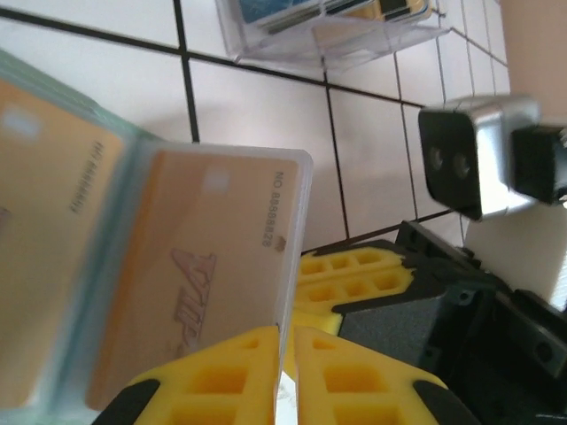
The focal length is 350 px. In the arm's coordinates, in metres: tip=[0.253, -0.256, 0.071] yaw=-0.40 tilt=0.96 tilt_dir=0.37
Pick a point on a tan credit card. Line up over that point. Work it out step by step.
Tan credit card: pixel (199, 283)
Spot straight below the gripper: (172, 317)
Gap right in the picture ≈ -0.007 m, after correcting for the viewing angle (in raw pixels, the point is right of the landing spot)
Gap up in the picture ≈ 0.014 m
Picture right, in the arm's axes = (cos(yaw), sin(yaw)) = (cos(-0.40), sin(-0.40)) = (0.921, -0.389)
Picture up, in the arm's axes = (-sin(yaw), cos(yaw)) = (0.389, 0.921)
Move = gap right · picture right + gap up · picture up = -0.007 · (0.921, -0.389) + 0.014 · (0.389, 0.921) = (-0.001, 0.016) m
Goal = tip + move = (0.253, -0.256) + (-0.001, 0.016) = (0.252, -0.240) m
Length of the move = √((-0.001)² + 0.016²) = 0.016 m
Already lined up (within 0.02 m)? 0.016 < 0.02, so yes
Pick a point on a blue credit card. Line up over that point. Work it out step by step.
Blue credit card: pixel (254, 13)
Spot straight below the gripper: (172, 317)
Gap right in the picture ≈ 0.026 m
Gap up in the picture ≈ 0.137 m
Picture right, in the arm's axes = (cos(yaw), sin(yaw)) = (cos(-0.40), sin(-0.40)) = (0.921, -0.389)
Picture up, in the arm's axes = (-sin(yaw), cos(yaw)) = (0.389, 0.921)
Move = gap right · picture right + gap up · picture up = 0.026 · (0.921, -0.389) + 0.137 · (0.389, 0.921) = (0.077, 0.116) m
Goal = tip + move = (0.253, -0.256) + (0.077, 0.116) = (0.330, -0.140) m
Length of the move = √(0.077² + 0.116²) = 0.139 m
Already lined up (within 0.02 m)? 0.139 ≥ 0.02, so no
